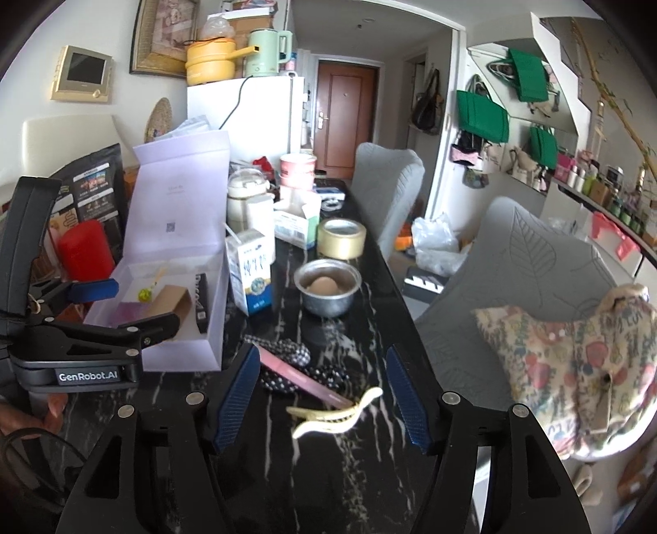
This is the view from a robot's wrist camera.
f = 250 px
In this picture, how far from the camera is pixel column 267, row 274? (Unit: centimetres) 36.2
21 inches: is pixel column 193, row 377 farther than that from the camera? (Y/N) N.
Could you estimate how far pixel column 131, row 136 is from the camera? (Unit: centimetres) 55.7
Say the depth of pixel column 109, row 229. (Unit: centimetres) 36.9
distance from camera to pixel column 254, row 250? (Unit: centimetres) 32.3
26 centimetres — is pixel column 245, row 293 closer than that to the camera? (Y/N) N.
